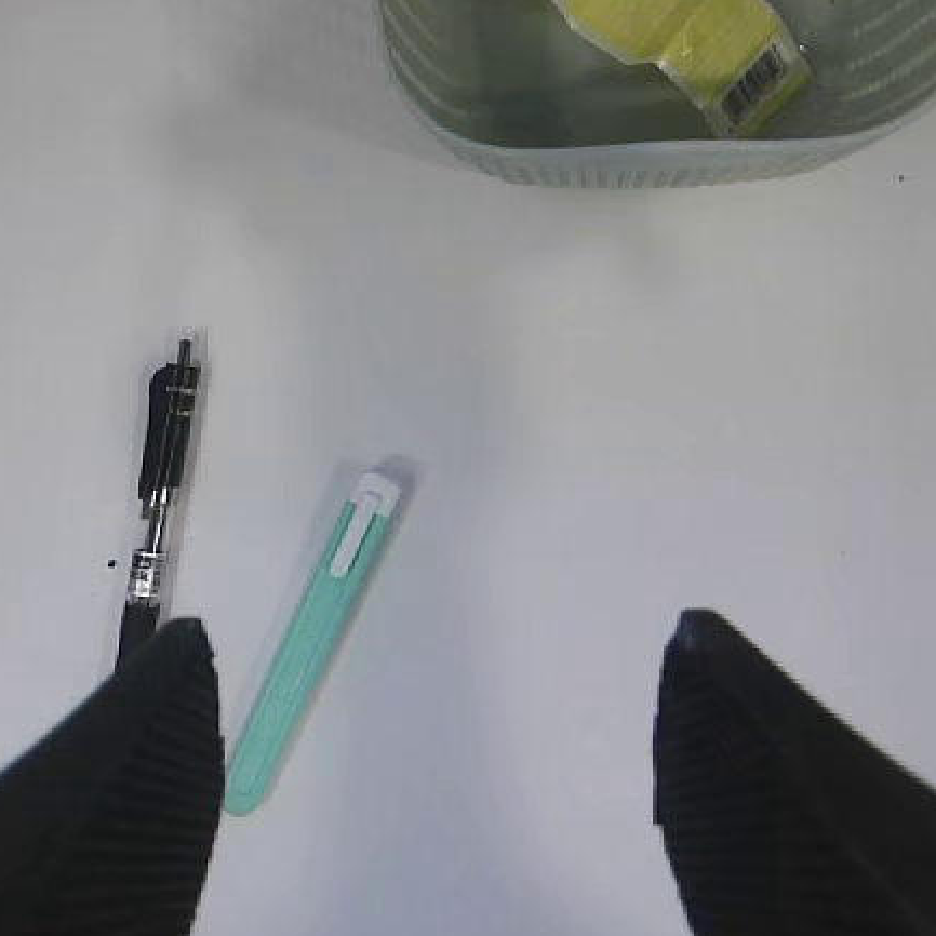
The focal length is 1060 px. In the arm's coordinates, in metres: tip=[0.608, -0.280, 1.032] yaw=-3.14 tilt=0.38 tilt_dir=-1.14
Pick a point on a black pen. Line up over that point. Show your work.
Black pen: pixel (174, 379)
Where the gripper would land: (531, 440)
Gap right in the picture ≈ -0.122 m
Gap up in the picture ≈ 0.020 m
Picture right, in the arm's axes = (cos(yaw), sin(yaw)) = (cos(-3.14), sin(-3.14)) = (-1.000, -0.002)
Picture up, in the arm's axes = (-sin(yaw), cos(yaw)) = (0.002, -1.000)
Move = gap right * picture right + gap up * picture up = -0.122 * (-1.000, -0.002) + 0.020 * (0.002, -1.000) = (0.122, -0.020) m
Goal = tip + move = (0.608, -0.280) + (0.122, -0.020) = (0.730, -0.300) m
Length of the move = sqrt(0.122^2 + (-0.020)^2) = 0.124 m
Lined up already (within 0.02 m)? 0.124 >= 0.02, so no
